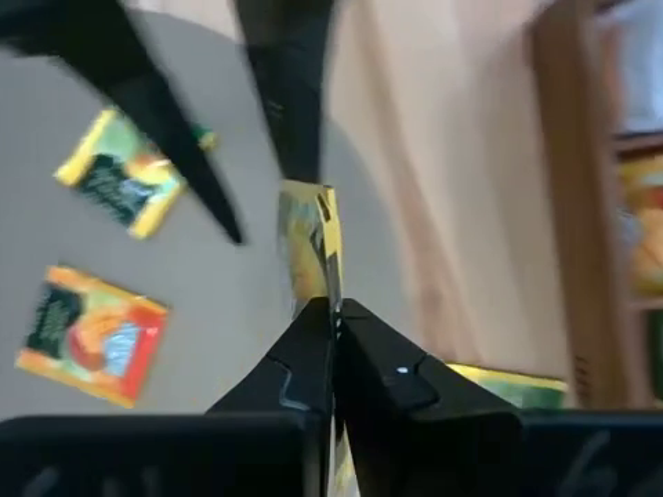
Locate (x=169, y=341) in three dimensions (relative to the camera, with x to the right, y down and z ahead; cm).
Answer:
(-9.7, 5.5, 26.1)

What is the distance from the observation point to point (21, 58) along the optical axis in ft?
0.836

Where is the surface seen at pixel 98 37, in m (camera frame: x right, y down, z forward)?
(-0.046, -0.042, 0.084)

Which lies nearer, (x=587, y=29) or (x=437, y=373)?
(x=437, y=373)

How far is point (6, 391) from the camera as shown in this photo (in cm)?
25.8

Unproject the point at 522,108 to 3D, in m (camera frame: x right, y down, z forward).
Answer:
(0.110, -0.081, 0.266)

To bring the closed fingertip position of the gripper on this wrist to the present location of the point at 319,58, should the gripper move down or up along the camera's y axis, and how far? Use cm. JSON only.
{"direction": "up", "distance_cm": 6.6}

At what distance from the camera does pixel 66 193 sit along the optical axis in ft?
0.843

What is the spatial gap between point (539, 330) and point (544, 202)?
0.244ft

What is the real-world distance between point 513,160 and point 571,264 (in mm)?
66

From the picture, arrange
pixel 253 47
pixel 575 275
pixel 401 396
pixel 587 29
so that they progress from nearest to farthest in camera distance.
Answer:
pixel 401 396
pixel 253 47
pixel 587 29
pixel 575 275

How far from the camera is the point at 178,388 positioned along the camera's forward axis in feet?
0.857

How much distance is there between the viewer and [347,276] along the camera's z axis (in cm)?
26.4

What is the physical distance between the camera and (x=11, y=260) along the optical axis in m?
0.256

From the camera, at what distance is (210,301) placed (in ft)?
0.857

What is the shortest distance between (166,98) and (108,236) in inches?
7.29

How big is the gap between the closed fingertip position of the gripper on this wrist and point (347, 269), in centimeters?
15.5

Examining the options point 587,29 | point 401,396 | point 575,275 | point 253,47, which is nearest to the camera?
point 401,396

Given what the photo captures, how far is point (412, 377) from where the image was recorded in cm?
6.9

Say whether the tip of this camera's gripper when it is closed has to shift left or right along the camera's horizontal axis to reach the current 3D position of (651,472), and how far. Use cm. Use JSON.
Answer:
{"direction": "right", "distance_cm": 2.3}

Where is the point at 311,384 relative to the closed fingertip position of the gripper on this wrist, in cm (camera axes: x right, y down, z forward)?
(-0.5, 0.1, -4.4)

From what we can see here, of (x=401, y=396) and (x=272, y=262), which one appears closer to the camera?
(x=401, y=396)

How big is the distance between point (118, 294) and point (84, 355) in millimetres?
42

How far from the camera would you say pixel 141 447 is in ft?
0.106

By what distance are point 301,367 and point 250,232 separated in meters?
0.198

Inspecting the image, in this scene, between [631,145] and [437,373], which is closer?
[437,373]

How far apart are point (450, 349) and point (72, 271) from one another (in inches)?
9.02
